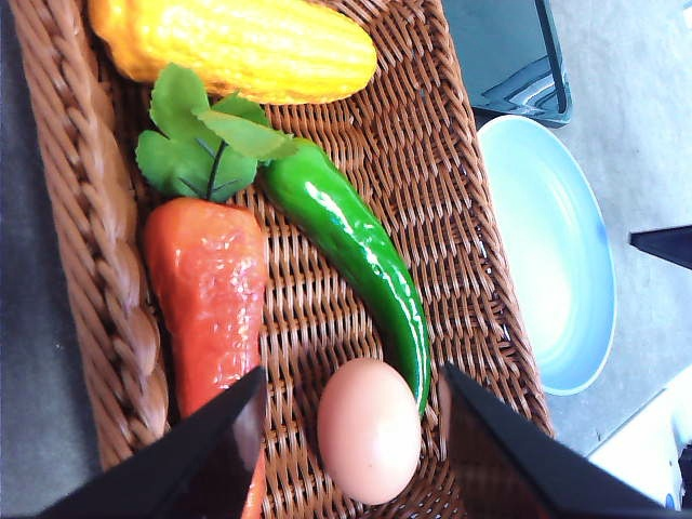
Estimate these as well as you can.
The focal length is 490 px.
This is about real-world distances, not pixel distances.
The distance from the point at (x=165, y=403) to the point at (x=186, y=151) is 0.083 metres.
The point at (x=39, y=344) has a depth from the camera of 0.174 metres.
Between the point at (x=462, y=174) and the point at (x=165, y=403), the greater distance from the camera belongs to the point at (x=462, y=174).
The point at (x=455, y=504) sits 0.248 metres from the camera.
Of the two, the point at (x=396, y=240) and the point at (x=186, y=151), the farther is the point at (x=396, y=240).
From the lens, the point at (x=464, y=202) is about 0.257 metres away.
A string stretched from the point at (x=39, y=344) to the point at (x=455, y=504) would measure 0.200 metres.
